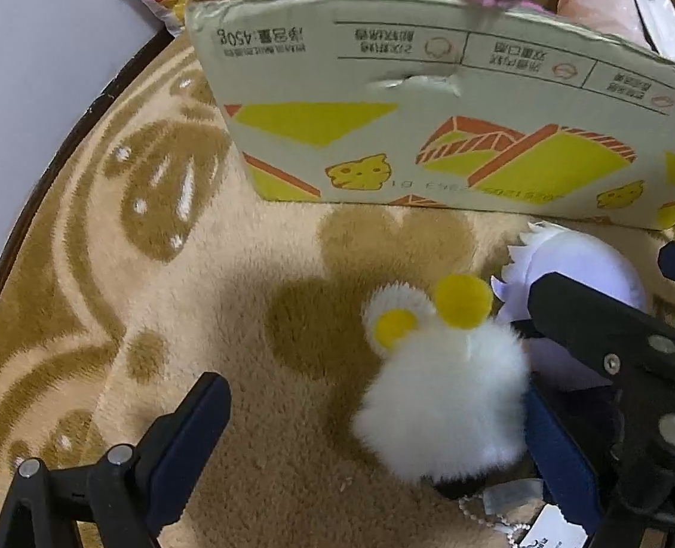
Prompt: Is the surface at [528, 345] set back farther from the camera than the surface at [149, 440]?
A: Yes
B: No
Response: A

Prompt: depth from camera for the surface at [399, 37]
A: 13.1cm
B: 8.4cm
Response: B

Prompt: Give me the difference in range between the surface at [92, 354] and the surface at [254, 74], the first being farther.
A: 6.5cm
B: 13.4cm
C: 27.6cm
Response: A

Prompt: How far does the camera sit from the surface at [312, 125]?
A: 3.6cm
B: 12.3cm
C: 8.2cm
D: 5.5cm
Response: B

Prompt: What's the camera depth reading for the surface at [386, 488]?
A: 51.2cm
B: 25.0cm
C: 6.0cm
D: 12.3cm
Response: D

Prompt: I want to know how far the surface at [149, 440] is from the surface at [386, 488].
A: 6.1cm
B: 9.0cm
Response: B

